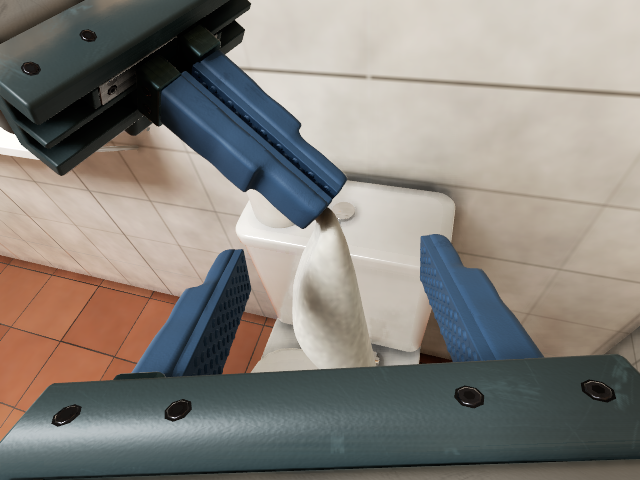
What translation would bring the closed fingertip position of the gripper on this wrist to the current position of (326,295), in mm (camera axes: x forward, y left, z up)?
(24, 2, -17)

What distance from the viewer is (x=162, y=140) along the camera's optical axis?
2.792ft

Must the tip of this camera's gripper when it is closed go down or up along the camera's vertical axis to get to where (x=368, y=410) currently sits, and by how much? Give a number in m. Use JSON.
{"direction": "down", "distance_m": 0.019}

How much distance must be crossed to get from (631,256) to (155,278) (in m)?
1.430

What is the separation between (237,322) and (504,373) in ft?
0.320

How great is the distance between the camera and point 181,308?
0.405ft

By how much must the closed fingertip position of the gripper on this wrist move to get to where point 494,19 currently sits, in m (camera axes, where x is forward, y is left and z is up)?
(0.326, -0.211, 0.283)

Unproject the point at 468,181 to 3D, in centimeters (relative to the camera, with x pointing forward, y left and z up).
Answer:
(70.3, -26.4, 10.4)

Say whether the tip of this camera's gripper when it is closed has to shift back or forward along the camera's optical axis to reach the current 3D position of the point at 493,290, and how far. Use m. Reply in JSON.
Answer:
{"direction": "back", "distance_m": 0.047}

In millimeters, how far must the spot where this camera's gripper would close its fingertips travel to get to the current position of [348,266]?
22

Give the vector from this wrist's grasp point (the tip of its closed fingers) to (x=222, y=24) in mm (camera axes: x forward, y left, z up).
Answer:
(10, 48, 104)

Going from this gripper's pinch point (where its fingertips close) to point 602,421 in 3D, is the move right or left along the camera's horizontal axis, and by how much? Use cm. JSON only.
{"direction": "right", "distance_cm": 3.8}

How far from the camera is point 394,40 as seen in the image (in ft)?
1.786

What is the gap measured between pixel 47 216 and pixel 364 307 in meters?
1.160

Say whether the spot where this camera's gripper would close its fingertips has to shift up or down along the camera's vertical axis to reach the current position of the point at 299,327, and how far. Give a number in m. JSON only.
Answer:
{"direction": "down", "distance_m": 0.036}

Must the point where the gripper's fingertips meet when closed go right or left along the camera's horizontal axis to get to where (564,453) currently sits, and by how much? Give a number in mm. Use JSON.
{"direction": "right", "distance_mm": 30}

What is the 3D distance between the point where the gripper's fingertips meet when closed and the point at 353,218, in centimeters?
54.1

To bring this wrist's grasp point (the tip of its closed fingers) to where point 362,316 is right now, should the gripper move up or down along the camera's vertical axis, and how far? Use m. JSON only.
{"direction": "down", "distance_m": 0.030}

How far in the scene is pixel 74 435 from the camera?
67 mm

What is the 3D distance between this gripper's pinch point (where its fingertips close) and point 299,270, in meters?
0.059
